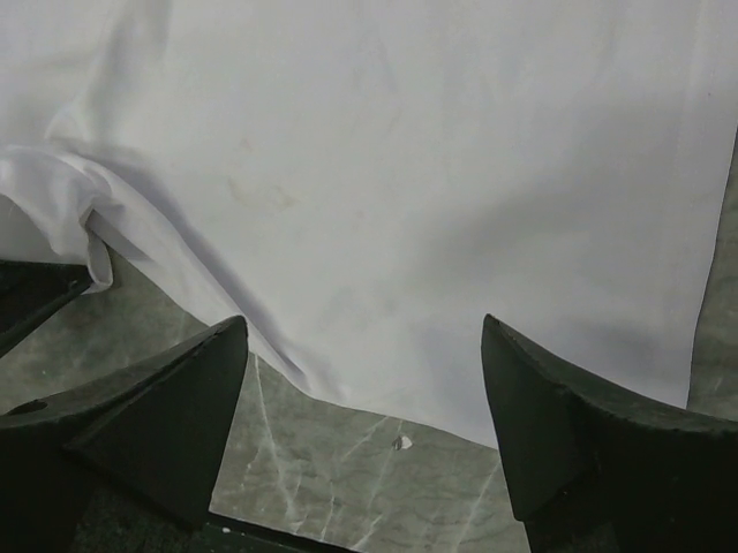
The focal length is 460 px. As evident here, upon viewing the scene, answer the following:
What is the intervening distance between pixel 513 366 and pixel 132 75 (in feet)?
0.981

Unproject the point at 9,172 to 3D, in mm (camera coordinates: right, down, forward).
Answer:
(-218, -60, 265)

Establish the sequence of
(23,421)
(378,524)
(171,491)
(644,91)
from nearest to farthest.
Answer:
(23,421), (171,491), (644,91), (378,524)

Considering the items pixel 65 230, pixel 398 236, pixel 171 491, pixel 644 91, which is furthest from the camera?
pixel 65 230

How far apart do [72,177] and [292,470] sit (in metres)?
0.233

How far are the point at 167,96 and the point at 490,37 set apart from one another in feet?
0.640

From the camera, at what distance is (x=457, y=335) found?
22.6 centimetres

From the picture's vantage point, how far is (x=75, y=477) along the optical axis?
0.217 feet

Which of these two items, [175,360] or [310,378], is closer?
[175,360]

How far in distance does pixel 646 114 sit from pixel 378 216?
0.126 meters

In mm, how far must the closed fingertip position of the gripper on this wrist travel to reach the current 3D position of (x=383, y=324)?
92

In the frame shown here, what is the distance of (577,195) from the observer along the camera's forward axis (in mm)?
199

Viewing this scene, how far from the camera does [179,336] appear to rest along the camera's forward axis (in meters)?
0.295

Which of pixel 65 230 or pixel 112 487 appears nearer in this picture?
pixel 112 487

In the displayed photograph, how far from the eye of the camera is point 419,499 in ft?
0.799

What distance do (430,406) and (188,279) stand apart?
0.169 meters

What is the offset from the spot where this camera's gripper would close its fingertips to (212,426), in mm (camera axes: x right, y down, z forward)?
(-38, 22, -31)

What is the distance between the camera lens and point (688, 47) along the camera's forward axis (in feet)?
0.584

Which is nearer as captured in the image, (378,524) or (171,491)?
(171,491)

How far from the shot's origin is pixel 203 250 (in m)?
0.280

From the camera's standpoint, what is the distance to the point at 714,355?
186 mm

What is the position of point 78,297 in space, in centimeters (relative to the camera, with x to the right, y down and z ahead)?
(-21.9, 1.7, 32.8)

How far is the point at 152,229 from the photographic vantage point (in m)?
0.294

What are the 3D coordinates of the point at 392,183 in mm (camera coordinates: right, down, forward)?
(7, -46, 230)

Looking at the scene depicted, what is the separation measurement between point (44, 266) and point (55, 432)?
0.949 ft

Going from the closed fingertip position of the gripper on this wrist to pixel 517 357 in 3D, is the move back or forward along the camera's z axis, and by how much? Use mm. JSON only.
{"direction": "back", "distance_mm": 41}

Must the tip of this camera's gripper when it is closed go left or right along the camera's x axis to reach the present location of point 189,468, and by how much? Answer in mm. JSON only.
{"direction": "left", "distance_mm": 39}
